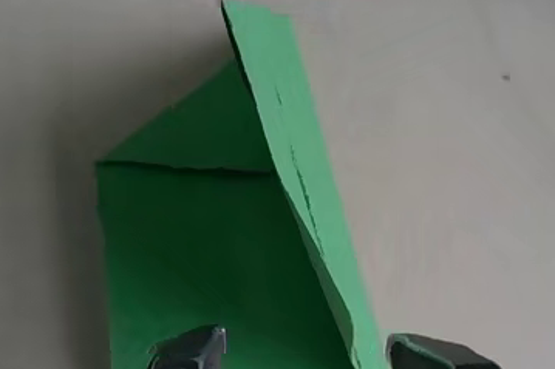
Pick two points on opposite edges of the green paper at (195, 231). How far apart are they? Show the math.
Physical span ≈ 6.5 cm
Endpoints: (107, 256), (338, 193)
Span in pixels = √((338 - 107)² + (256 - 193)²) = 239 px
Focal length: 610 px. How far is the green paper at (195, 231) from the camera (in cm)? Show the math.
Distance = focal length × physical span / span in pixels = 610 × 6.5 / 239 = 16.6 cm
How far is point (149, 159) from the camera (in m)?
0.16
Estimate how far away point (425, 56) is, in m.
0.21
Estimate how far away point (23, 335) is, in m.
0.13
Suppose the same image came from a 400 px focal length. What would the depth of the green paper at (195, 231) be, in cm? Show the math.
Distance = focal length × physical span / span in pixels = 400 × 6.5 / 239 = 10.9 cm
